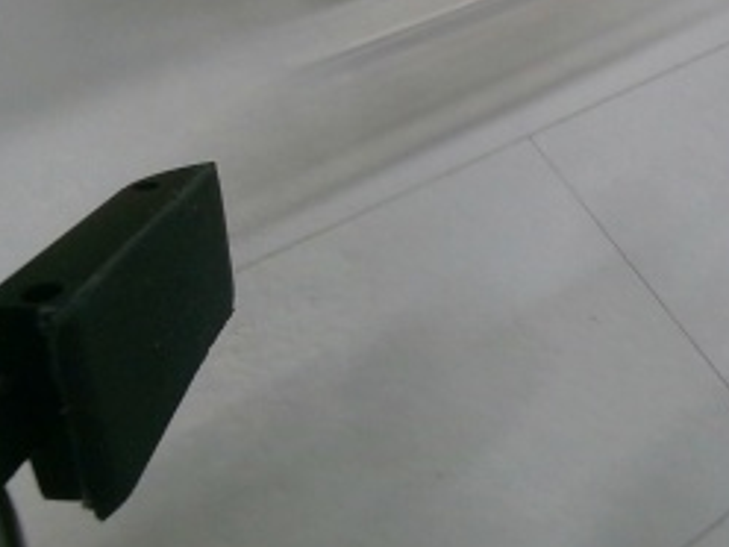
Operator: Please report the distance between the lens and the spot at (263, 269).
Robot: About 13.9 cm
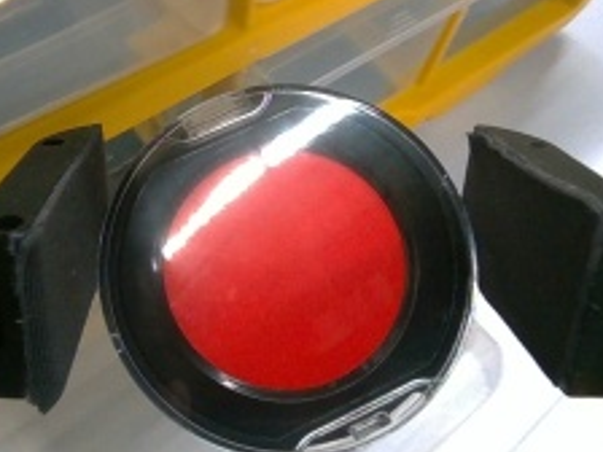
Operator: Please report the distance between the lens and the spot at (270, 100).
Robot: About 9.3 cm
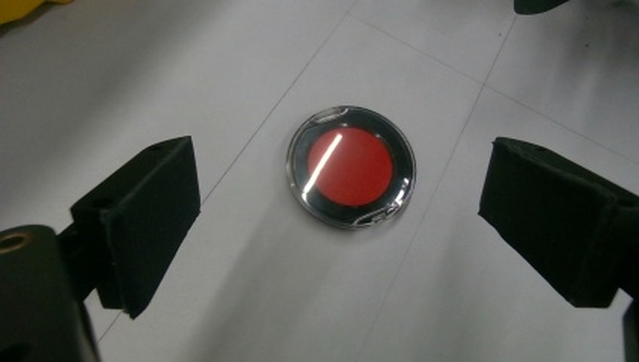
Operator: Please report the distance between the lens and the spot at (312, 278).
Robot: About 14.4 cm
